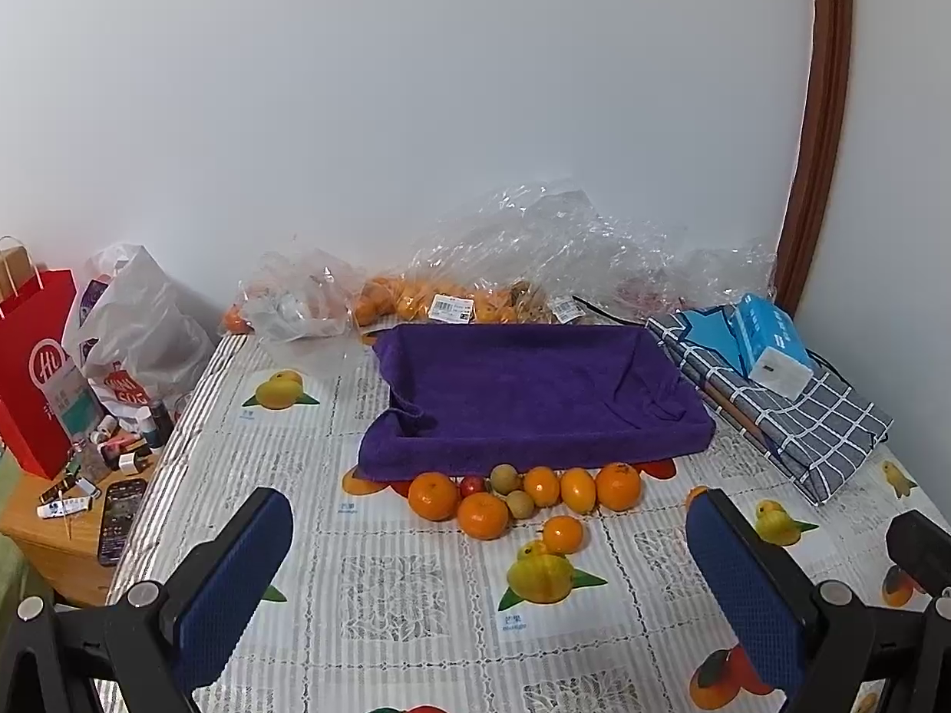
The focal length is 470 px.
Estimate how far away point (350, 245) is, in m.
0.680
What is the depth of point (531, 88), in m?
0.595
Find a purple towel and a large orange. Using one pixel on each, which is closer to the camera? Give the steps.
Purple towel: pixel (479, 394), depth ≈ 52.2 cm
Large orange: pixel (483, 516), depth ≈ 35.9 cm
Comparison: 35.9 < 52.2
Closer: large orange
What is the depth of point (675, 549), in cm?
36.6
